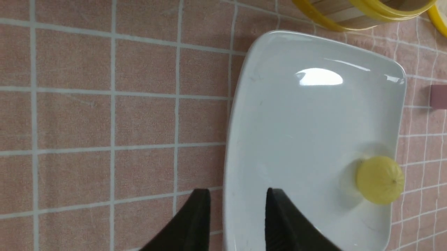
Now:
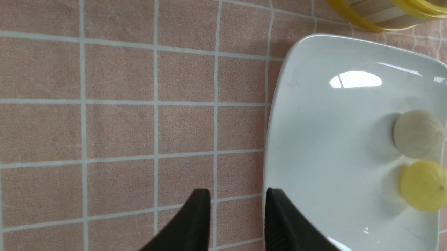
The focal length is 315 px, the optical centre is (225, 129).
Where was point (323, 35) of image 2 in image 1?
[285, 31]
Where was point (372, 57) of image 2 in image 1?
[333, 55]
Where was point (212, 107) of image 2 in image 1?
[173, 99]
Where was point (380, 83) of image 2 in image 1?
[341, 81]
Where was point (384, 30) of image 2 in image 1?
[345, 30]
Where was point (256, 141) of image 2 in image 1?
[218, 134]
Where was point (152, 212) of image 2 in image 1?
[108, 206]
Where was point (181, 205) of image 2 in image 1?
[139, 198]
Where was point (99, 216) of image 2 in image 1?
[50, 209]
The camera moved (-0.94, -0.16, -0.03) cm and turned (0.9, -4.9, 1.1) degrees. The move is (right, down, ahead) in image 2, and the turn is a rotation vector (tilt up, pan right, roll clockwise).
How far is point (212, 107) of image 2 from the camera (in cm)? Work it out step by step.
Same point in image 1: (173, 99)
Lens distortion: small
With the camera's turn undone = (173, 99) rotated by (-0.9, 4.9, -1.1) degrees = (200, 105)
Shift in x = 200 - 212 = -12 px
Pixels from centre = 200 - 225 = -25 px
Depth = (focal length * move right - pixels from centre * move ahead) / shift = (315 * (-0.94) - (-25) * (-0.03)) / (-12) = (-296.1 - 0.75) / (-12) = -296.85 / (-12) = 24.7 cm
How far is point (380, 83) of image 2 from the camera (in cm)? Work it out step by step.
Same point in image 1: (341, 81)
Lens distortion: small
With the camera's turn undone = (341, 81) rotated by (-0.9, 4.9, -1.1) degrees = (371, 82)
Shift in x = 371 - 380 = -9 px, too small to triangulate
Estimated depth: about 32.2 cm
